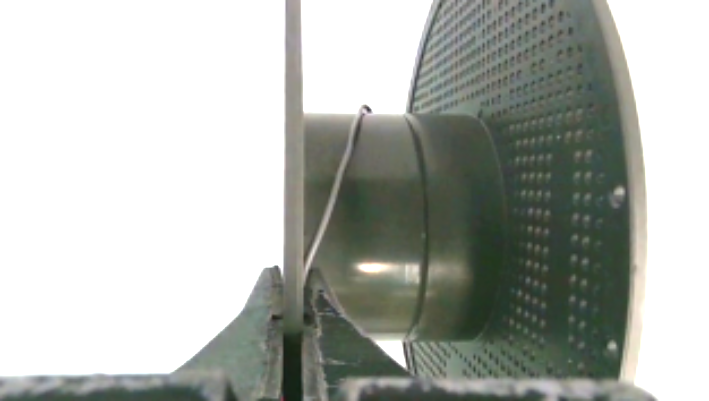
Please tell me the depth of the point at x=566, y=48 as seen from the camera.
5 inches.
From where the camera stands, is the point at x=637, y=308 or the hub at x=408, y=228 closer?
The point at x=637, y=308.
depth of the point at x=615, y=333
4 inches.
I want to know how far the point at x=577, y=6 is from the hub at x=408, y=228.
3 inches.
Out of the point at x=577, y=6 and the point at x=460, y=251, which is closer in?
The point at x=577, y=6.
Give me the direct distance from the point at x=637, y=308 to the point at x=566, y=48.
2 inches.
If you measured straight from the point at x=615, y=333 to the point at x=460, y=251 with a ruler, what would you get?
2 inches.
